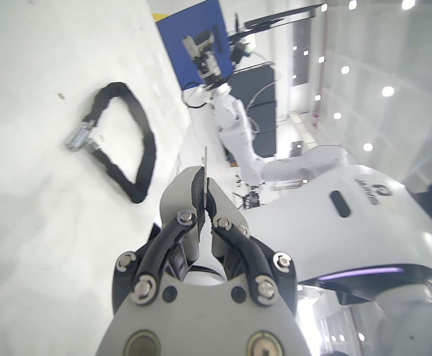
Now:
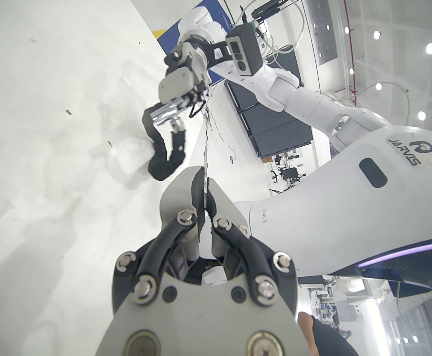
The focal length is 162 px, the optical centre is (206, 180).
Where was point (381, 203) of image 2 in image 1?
[345, 231]
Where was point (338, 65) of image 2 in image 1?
[307, 90]
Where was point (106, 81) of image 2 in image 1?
[103, 66]
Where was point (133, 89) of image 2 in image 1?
[129, 79]
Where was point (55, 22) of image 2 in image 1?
out of view
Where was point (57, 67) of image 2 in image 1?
[53, 42]
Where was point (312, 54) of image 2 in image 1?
[287, 74]
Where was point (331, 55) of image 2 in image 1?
[303, 79]
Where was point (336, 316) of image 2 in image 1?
hidden
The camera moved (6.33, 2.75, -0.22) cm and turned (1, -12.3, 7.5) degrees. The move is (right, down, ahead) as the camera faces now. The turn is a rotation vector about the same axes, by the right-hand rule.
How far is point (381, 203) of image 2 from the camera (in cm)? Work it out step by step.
In image 1: (345, 231)
Lens distortion: too large to triangulate
Depth by eye ≈ 23.8 cm
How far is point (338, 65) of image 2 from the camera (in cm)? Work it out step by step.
In image 1: (307, 90)
Lens distortion: too large to triangulate
Depth by eye ≈ 517.1 cm
